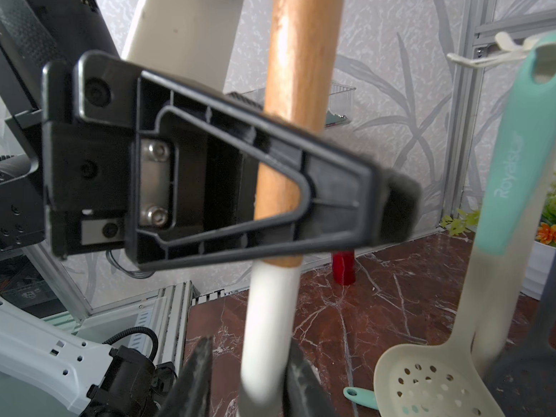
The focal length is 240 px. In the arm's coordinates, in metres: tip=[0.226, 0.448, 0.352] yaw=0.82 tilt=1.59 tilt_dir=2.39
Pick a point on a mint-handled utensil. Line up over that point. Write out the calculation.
Mint-handled utensil: at (429, 386)
Going straight down, the gripper lands: below the image
Offset right in the image: about 0.138 m
Offset up in the image: about 0.078 m
Image right, in the arm's axes = (cos(yaw), sin(yaw)) = (cos(0.82), sin(0.82)) = (0.682, 0.731)
Image up, in the arm's axes = (-sin(yaw), cos(yaw)) = (-0.731, 0.682)
Move = offset right * image right + offset up * image up = 0.138 * (0.682, 0.731) + 0.078 * (-0.731, 0.682) = (0.037, 0.154) m
Target = tip + move = (0.226, 0.448) + (0.037, 0.154) = (0.263, 0.602) m
Length of the move = sqrt(0.037^2 + 0.154^2) = 0.158 m
Lined up to begin with (within 0.02 m)? 0.158 >= 0.02, so no
